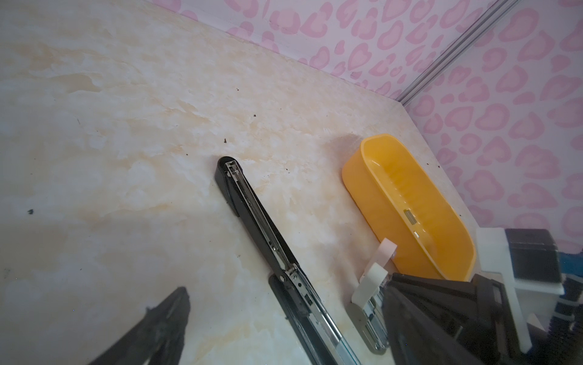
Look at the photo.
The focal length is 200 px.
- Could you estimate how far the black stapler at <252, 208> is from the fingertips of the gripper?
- 0.141 m
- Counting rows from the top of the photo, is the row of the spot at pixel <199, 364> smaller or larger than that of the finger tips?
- larger
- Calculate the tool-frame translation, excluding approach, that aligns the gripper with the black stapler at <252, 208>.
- left: 0.033 m / down: 0.040 m
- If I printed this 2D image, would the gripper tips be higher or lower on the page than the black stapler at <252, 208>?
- lower
